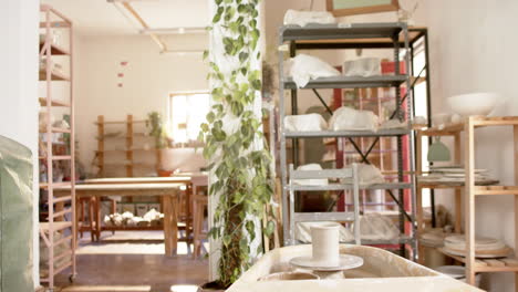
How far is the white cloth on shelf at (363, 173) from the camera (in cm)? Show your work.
Opposite edges: (342, 178), (384, 182)
Real size ≈ 32.0 cm
Size in the image = sqrt((384 - 342)^2 + (182 - 178)^2) = 42 px
Focal length ≈ 480 px
Distance from the camera = focal length * real size / size in the image = 480 * 32.0 / 42 = 365.7 cm
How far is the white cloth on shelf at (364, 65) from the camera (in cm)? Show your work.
Opposite edges: (342, 68), (380, 67)
Real size ≈ 29.2 cm
Size in the image = sqrt((380 - 342)^2 + (68 - 67)^2) = 38 px
Distance from the camera = focal length * real size / size in the image = 480 * 29.2 / 38 = 368.8 cm
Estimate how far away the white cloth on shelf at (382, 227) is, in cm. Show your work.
Opposite edges: (360, 229), (399, 229)
Real size ≈ 29.4 cm
Size in the image = 399 - 360 = 39 px
Distance from the camera = focal length * real size / size in the image = 480 * 29.4 / 39 = 361.8 cm
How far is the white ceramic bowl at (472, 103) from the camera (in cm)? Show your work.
Opposite edges: (447, 103), (497, 100)
Real size ≈ 31.6 cm
Size in the image = sqrt((497 - 447)^2 + (103 - 100)^2) = 50 px
Distance from the camera = focal length * real size / size in the image = 480 * 31.6 / 50 = 303.4 cm
